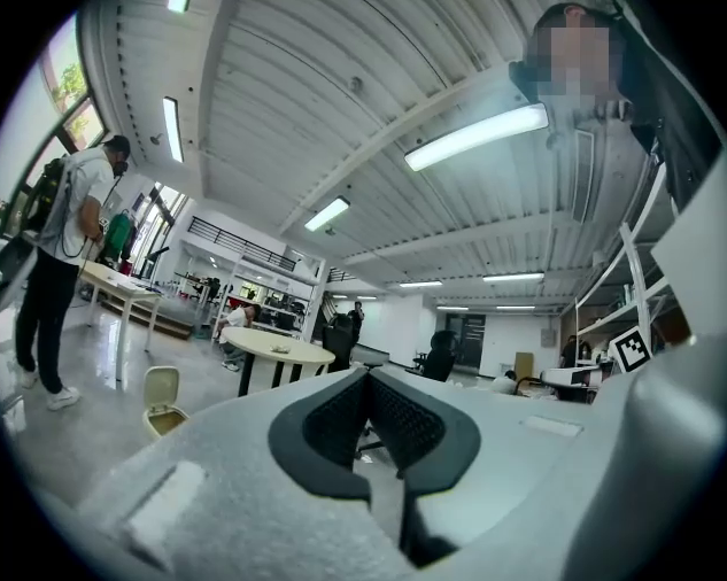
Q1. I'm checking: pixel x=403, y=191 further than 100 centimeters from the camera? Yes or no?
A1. Yes

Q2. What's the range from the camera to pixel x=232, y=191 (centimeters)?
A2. About 258.9 centimeters

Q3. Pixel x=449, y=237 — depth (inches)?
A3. About 102.2 inches

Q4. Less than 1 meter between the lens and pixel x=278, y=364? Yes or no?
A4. No

